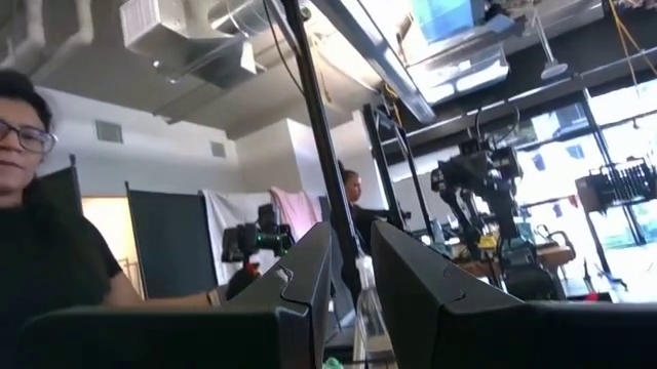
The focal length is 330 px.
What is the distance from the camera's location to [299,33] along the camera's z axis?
91.4 centimetres

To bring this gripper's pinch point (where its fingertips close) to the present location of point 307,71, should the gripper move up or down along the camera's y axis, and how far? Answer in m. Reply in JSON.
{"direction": "up", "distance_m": 0.319}

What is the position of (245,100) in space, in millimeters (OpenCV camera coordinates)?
(-926, -957, 3909)

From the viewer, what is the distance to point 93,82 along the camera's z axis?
309.5cm

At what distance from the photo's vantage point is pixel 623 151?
3.576m

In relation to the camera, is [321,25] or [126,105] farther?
[126,105]

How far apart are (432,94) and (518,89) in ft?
3.382

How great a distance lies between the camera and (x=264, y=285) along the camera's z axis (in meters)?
0.065

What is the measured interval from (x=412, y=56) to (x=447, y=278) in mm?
3832

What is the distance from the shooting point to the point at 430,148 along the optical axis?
452.0 cm

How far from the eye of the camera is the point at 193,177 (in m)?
3.808

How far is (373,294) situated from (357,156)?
333.0 centimetres

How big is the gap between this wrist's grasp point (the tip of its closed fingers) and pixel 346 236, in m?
0.726

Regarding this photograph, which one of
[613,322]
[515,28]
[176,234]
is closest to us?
[613,322]

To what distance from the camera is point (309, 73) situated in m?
0.899

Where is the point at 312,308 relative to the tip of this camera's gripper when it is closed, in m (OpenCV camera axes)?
(-0.013, 0.004, -0.049)

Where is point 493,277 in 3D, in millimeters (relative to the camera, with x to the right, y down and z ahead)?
(824, 463, 1633)

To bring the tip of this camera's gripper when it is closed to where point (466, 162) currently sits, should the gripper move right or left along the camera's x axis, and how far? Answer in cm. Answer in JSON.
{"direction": "right", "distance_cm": 26.4}

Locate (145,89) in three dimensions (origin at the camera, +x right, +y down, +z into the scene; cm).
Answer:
(-181.7, -94.2, 336.0)

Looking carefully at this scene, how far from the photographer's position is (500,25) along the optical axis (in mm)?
3187

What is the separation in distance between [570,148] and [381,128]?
9.032ft

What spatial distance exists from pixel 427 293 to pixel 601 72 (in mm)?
4950

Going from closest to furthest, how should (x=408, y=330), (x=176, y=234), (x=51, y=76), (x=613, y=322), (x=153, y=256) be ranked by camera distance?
(x=613, y=322) → (x=408, y=330) → (x=153, y=256) → (x=176, y=234) → (x=51, y=76)

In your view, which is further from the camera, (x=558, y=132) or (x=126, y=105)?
(x=558, y=132)

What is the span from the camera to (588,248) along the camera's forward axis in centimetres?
351.7

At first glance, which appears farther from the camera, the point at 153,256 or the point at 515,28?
the point at 515,28

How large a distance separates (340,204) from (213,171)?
3.484m
